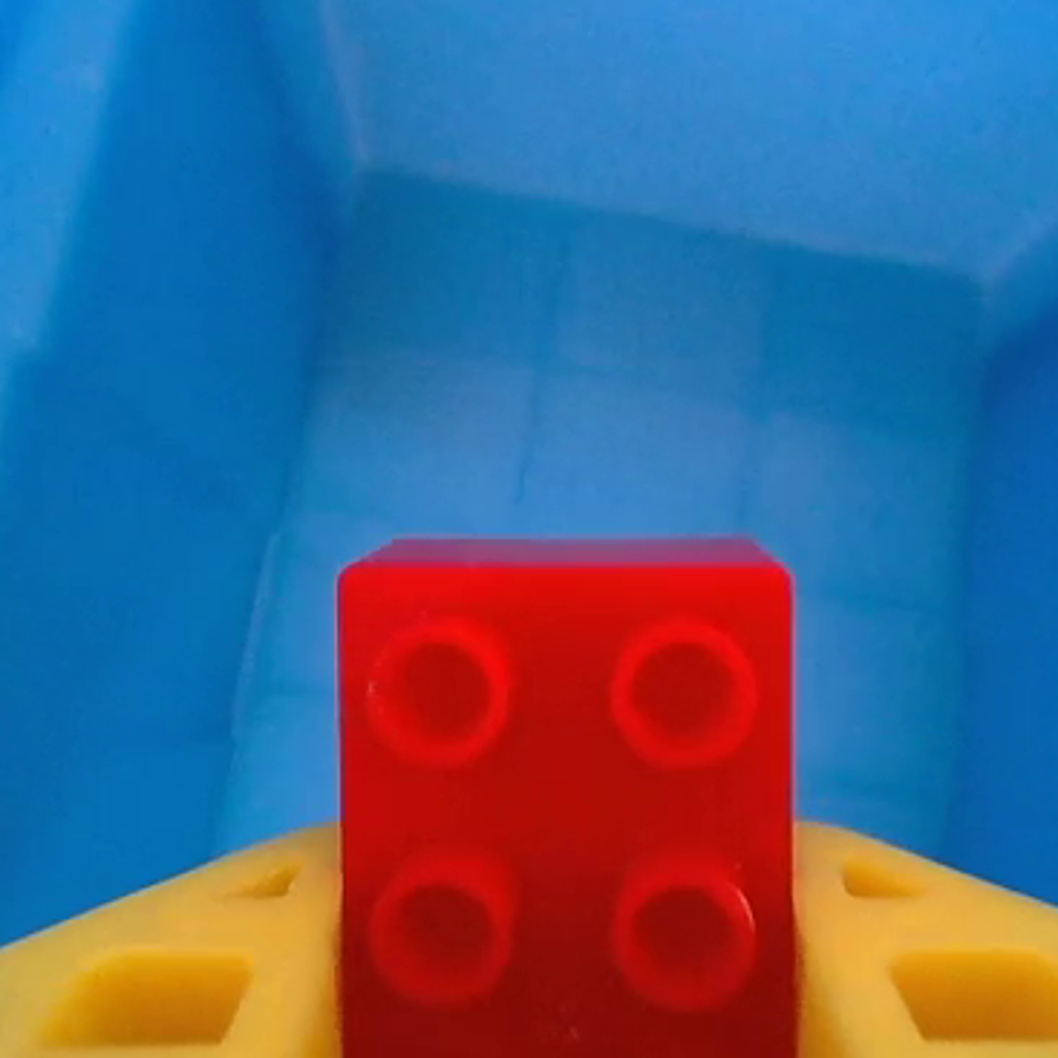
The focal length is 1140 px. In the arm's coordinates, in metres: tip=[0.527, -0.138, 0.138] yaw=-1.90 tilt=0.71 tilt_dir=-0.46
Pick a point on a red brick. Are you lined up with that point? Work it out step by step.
Red brick: pixel (566, 863)
Where the gripper would land if it went straight down: (569, 890)
Offset right in the picture ≈ -0.003 m
Offset up in the picture ≈ 0.004 m
Picture right, in the arm's axes = (cos(yaw), sin(yaw)) = (cos(-1.90), sin(-1.90)) = (-0.323, -0.946)
Picture up, in the arm's axes = (-sin(yaw), cos(yaw)) = (0.946, -0.323)
Move = offset right × picture right + offset up × picture up = -0.003 × (-0.323, -0.946) + 0.004 × (0.946, -0.323) = (0.005, 0.002) m
New position = tip + move = (0.527, -0.138) + (0.005, 0.002) = (0.532, -0.136) m
Length of the move = √(0.005² + 0.002²) = 0.005 m
Lined up (within 0.02 m)? 0.005 < 0.02, so yes
